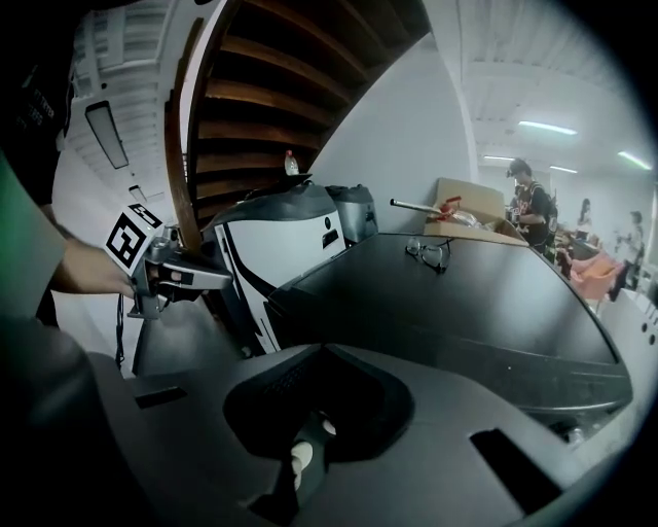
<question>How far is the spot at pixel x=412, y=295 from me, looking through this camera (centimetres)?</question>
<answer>Somewhere near 22.3 centimetres.</answer>
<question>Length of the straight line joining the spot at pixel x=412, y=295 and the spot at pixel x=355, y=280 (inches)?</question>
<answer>Around 4.4 inches, point to point.</answer>
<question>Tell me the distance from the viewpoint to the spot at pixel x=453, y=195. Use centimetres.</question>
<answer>I'd say 97.1 centimetres.</answer>
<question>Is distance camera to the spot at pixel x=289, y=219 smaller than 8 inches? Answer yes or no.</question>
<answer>no</answer>
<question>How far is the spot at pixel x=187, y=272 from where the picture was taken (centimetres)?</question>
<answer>It's roughly 17.0 centimetres from the lens.</answer>
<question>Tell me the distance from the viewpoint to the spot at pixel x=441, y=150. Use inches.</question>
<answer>That's 37.2 inches.</answer>
